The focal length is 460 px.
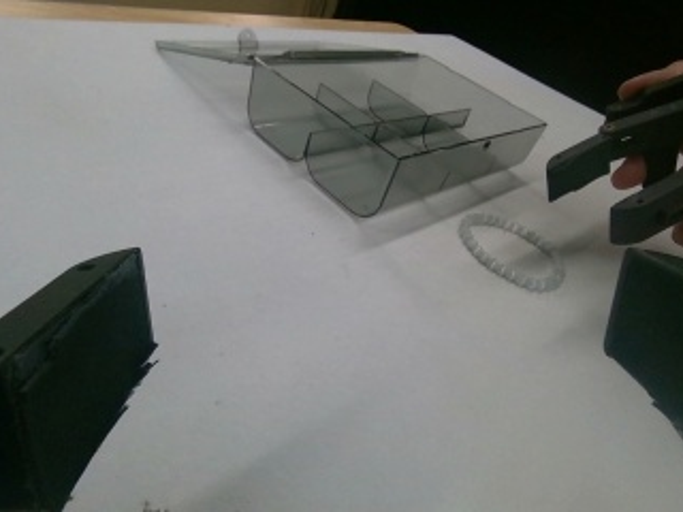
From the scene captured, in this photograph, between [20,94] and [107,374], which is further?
[20,94]

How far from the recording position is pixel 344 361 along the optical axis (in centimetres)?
18.4

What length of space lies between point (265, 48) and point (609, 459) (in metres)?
0.41

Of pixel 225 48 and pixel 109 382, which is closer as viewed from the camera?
pixel 109 382

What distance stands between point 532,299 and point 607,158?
0.09 meters

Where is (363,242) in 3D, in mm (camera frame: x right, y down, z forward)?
(12, -7, 248)

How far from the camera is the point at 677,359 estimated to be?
0.07 m

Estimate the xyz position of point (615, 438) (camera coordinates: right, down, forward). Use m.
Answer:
(0.115, 0.077, 0.196)

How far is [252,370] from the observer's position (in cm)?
16.9

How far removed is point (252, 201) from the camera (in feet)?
0.81

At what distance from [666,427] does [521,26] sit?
1.10 meters

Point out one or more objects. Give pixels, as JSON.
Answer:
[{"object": "clear grey compartment box", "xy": [389, 129]}]

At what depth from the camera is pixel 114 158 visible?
0.24 metres

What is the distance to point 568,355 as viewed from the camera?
22.7 cm

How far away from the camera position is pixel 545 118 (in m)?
0.52

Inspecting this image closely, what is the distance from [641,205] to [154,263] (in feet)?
0.71

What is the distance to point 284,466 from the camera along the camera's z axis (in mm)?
146

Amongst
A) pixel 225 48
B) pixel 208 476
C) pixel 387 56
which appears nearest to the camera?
pixel 208 476
